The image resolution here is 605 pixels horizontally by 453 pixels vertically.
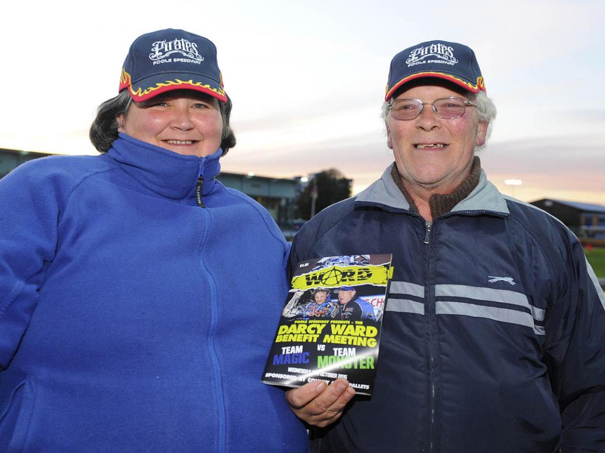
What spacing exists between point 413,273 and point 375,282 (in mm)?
272

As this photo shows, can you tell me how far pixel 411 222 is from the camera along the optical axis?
2.58m

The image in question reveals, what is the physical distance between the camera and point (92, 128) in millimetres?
2719

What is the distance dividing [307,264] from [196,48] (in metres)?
1.20

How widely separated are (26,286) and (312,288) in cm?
117

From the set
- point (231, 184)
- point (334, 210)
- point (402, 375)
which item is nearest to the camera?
point (402, 375)

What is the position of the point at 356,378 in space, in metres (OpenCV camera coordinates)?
(0.21, 0.60, 2.05)

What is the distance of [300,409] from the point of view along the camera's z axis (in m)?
2.26

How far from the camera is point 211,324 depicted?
7.16 feet

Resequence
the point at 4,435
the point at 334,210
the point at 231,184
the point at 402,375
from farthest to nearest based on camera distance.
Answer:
1. the point at 231,184
2. the point at 334,210
3. the point at 402,375
4. the point at 4,435

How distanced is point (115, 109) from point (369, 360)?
1.76 meters

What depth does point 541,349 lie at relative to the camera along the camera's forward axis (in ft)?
8.04

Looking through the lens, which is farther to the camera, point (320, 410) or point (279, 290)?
point (279, 290)

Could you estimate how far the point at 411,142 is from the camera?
276 centimetres

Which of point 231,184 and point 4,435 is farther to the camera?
point 231,184

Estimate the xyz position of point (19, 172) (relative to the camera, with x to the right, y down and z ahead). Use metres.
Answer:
(-1.15, -0.22, 2.09)

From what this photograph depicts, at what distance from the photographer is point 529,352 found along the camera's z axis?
7.79 ft

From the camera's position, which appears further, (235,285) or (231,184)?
(231,184)

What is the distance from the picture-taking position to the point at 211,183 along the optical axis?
2.67m

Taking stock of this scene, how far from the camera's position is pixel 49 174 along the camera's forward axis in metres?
2.14

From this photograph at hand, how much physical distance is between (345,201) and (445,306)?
32.3 inches

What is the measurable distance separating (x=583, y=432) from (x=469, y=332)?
2.65 ft

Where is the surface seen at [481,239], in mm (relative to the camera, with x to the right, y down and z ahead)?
(861, 64, 2513)
